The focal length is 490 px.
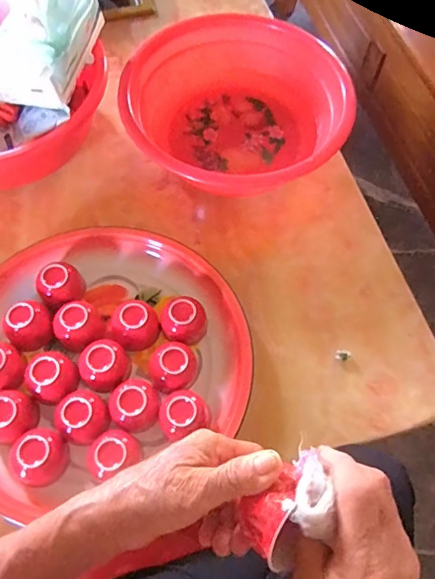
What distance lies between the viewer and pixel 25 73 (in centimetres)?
58.2

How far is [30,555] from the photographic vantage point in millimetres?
292

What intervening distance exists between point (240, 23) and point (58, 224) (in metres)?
0.38

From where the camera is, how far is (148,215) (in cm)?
66.8

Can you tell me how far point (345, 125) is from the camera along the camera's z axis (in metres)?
0.63

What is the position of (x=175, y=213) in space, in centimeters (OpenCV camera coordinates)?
(-5.7, -10.3, 66.6)

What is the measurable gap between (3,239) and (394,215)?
41.85 inches

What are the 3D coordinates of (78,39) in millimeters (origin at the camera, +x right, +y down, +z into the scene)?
(-169, -305, 595)

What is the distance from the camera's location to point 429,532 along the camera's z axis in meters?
1.04

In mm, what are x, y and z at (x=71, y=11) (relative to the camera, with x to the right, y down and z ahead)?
(-175, -333, 583)

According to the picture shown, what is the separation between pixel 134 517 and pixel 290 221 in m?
0.47

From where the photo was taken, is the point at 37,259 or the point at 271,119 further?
the point at 271,119

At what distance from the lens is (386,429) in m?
0.55

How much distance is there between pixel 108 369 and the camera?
541mm

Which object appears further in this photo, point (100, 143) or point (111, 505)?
point (100, 143)

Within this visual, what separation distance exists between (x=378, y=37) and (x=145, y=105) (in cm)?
88.0

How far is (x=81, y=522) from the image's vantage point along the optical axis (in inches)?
11.41

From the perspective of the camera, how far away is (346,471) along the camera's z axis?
27.5cm

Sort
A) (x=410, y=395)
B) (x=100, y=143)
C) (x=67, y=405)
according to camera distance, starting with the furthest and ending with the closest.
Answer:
(x=100, y=143), (x=410, y=395), (x=67, y=405)

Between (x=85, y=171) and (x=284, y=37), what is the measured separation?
0.34 meters

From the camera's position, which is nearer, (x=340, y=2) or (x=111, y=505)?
(x=111, y=505)

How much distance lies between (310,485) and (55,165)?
1.818 ft

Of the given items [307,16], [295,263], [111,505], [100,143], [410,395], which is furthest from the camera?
[307,16]
